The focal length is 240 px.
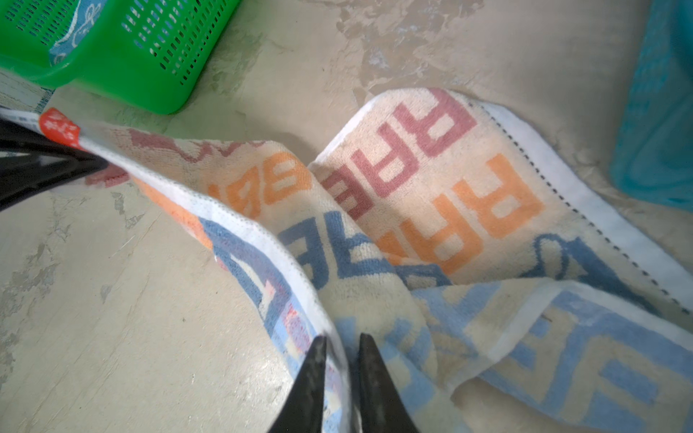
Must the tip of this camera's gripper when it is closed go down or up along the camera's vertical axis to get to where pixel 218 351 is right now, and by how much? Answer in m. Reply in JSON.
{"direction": "down", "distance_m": 0.051}

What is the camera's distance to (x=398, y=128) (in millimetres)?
175

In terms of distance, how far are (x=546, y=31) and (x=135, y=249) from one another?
1.306ft

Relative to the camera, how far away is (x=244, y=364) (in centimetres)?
18.1

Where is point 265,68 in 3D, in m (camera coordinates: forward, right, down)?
(0.257, -0.082, -0.143)

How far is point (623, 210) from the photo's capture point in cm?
13.3

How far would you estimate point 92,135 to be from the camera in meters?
0.122

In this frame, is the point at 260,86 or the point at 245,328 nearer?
the point at 245,328

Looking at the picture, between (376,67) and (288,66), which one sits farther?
(288,66)

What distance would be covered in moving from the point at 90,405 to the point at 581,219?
40.5cm

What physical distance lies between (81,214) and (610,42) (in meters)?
0.523

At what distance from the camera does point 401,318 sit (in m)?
0.108

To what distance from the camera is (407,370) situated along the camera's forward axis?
92 mm

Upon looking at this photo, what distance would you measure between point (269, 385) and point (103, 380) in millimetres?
176

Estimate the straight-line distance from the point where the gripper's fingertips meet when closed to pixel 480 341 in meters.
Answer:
0.065

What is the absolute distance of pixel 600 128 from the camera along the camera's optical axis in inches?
5.75

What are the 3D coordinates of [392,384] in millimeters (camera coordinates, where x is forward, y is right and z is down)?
(69, 14, 45)

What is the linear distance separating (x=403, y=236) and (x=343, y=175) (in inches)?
2.52

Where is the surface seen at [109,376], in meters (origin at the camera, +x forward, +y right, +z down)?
(0.220, -0.211, 0.139)

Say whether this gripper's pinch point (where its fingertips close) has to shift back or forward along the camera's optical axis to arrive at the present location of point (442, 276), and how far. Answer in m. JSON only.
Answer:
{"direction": "forward", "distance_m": 0.053}

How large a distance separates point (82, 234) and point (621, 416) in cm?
47.2

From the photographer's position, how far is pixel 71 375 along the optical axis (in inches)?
9.26

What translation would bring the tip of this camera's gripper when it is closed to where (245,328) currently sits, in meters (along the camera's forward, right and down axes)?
(0.094, -0.074, 0.033)

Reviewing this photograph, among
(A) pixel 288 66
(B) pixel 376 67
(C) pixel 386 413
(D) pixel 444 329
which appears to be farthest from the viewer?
(A) pixel 288 66

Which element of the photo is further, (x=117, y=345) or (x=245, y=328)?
(x=117, y=345)

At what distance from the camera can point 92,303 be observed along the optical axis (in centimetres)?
25.2

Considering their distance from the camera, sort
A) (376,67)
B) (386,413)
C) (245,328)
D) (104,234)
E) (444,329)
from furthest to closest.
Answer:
(104,234), (376,67), (245,328), (444,329), (386,413)
